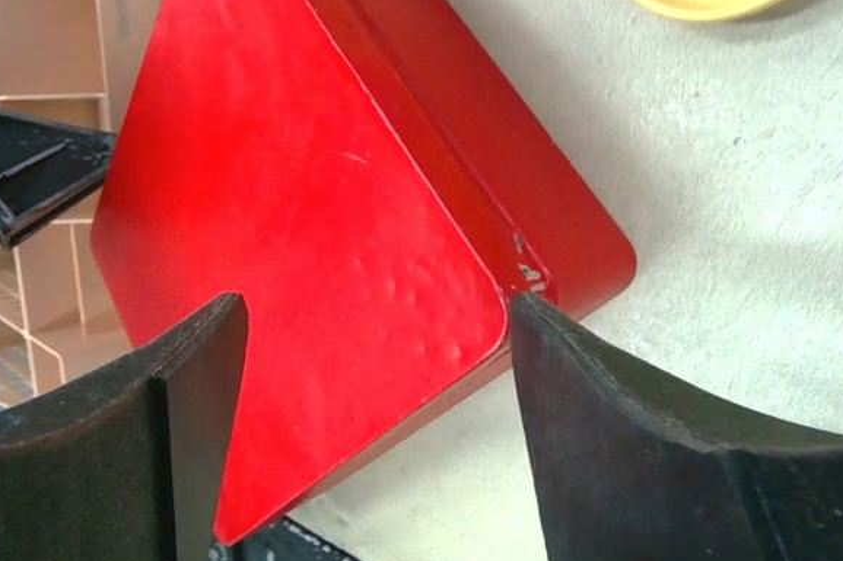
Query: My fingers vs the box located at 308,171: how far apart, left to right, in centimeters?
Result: 2.3 centimeters to the left
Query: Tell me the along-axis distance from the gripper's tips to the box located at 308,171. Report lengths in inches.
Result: ~2.7 inches
